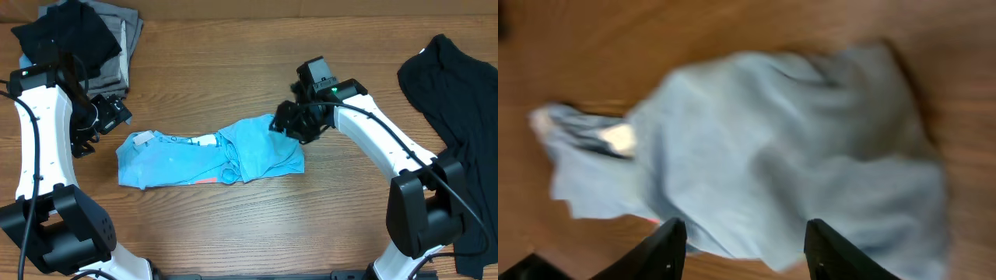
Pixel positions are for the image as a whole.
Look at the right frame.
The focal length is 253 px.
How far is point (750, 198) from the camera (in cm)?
17.7
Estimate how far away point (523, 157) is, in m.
0.48
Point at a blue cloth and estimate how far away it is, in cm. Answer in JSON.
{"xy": [779, 156], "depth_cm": 16.0}
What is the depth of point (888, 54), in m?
0.13
